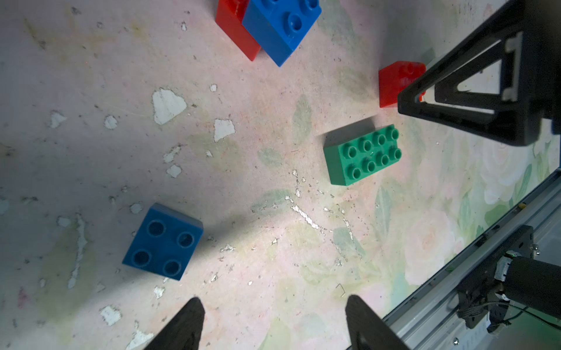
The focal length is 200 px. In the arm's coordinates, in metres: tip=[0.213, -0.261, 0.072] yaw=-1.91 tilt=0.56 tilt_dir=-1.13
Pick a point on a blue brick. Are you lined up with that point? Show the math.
Blue brick: pixel (166, 239)
Where the gripper would land: (243, 253)
Error right in the image ≈ -0.048 m
Error up in the image ≈ 0.022 m
Image right, in the arm's axes = (cos(yaw), sin(yaw)) = (cos(-1.91), sin(-1.91)) = (-0.333, -0.943)
Image up, in the arm's axes = (-sin(yaw), cos(yaw)) = (0.943, -0.333)
Move = error right * image right + error up * image up = -0.048 * (-0.333, -0.943) + 0.022 * (0.943, -0.333) = (0.037, 0.038) m
Target = tip + move = (0.213, -0.261) + (0.037, 0.038) = (0.250, -0.223) m
Length of the move = sqrt(0.037^2 + 0.038^2) = 0.053 m
Lined up (within 0.02 m)? 0.053 >= 0.02, so no
